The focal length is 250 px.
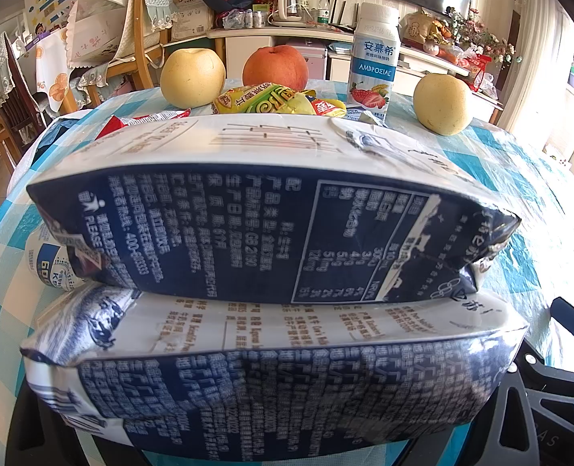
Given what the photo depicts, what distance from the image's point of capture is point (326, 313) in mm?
63

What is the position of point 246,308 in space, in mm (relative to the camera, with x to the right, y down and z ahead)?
(-11, 20, 64)

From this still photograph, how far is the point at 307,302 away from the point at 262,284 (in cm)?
1.3

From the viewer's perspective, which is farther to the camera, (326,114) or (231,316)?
(326,114)

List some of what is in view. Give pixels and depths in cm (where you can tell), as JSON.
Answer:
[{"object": "red wrapper", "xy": [147, 118]}, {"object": "pear", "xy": [193, 77], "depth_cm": 21.4}, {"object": "yellow snack wrapper", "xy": [276, 102], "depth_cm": 12.3}, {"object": "red apple", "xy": [276, 67], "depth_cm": 21.9}]

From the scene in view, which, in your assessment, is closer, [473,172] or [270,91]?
[270,91]

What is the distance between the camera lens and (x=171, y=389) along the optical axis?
0.040 meters

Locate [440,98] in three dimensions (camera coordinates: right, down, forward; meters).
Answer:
(0.175, -0.151, 0.207)

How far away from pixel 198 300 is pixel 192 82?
251mm

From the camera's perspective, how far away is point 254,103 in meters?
0.124

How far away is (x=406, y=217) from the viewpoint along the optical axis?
48 mm

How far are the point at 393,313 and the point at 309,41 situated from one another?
143.0 centimetres

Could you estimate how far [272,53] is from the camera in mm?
218

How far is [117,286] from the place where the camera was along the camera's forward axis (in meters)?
0.059

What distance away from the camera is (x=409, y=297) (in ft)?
0.212

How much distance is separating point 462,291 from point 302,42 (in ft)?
4.592

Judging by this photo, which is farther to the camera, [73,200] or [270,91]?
[270,91]

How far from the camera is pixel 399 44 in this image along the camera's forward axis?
0.175 meters
